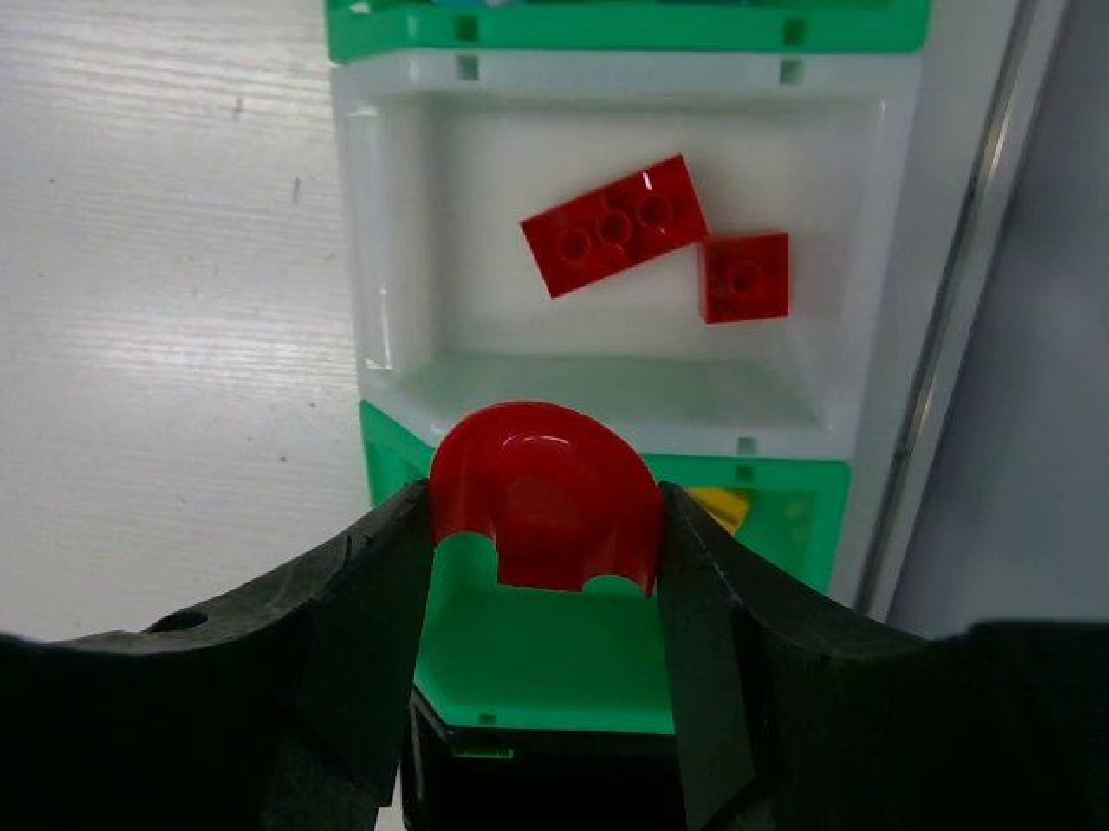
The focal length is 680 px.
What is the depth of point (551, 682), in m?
0.280
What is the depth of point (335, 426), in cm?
31.2
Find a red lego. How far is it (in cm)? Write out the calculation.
Position in the image: (642, 217)
Edges: (535, 260), (695, 194)
Apparent size = √((695 - 535)² + (260 - 194)²) = 173 px
True size ≈ 6.3 cm
Distance = focal length · true size / apparent size = 680 · 6.3 / 173 = 24.8 cm
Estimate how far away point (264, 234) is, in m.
0.282
